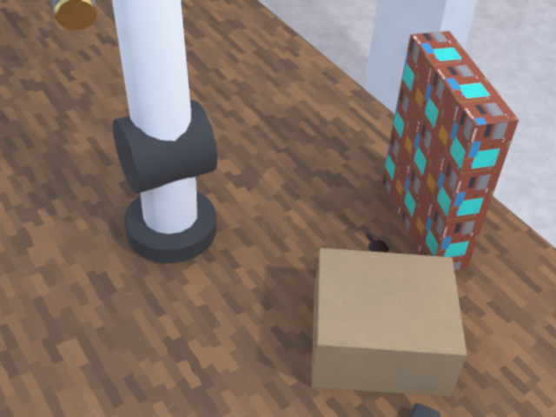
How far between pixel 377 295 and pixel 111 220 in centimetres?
41.7

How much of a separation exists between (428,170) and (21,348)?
56.5cm

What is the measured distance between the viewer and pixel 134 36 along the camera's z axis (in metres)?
0.804

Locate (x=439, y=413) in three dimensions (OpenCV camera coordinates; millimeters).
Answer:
(186, 237, 831)

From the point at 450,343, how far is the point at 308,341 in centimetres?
18.7

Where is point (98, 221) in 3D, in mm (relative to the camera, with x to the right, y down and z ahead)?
(-258, 18, 1056)

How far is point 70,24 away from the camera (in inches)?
45.98

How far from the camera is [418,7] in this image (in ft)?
6.512

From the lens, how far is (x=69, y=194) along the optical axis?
109.3 centimetres

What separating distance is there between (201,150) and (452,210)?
328 millimetres

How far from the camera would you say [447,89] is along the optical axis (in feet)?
2.884

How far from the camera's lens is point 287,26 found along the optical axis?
1469mm

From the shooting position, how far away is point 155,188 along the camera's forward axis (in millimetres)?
941

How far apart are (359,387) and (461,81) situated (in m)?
0.395

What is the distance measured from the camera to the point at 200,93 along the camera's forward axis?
4.235 ft

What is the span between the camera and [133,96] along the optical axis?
0.860 m

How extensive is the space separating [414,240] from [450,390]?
0.255 meters

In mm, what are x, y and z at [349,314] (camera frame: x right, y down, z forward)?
(84, 124, 843)
